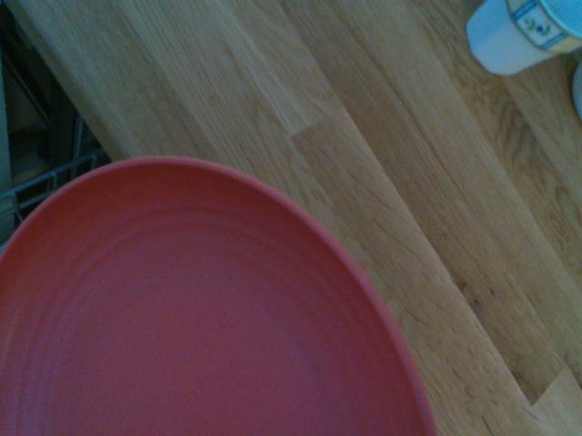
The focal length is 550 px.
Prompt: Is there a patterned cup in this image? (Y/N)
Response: Y.

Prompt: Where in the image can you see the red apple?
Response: I can't find the red apple in this picture.

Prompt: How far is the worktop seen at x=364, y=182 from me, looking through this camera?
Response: 14.7 inches.

